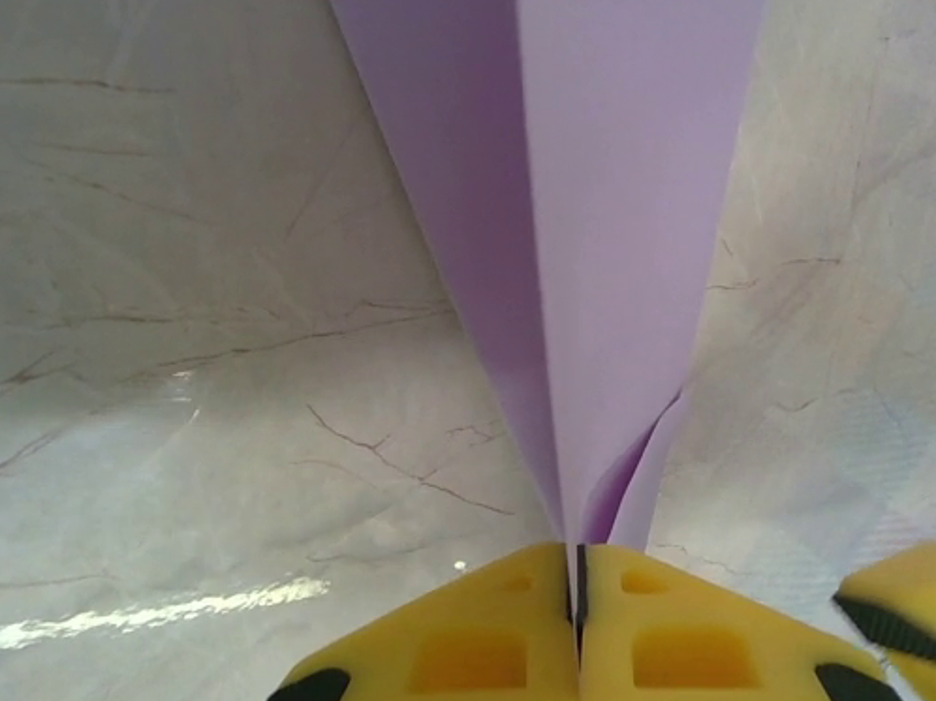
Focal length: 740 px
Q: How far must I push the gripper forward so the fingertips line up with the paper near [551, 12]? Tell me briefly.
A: Roughly 1.5 inches ahead of the tips.
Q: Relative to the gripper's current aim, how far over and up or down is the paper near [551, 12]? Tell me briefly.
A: About 0.1 inches to the left and 2.5 inches up.
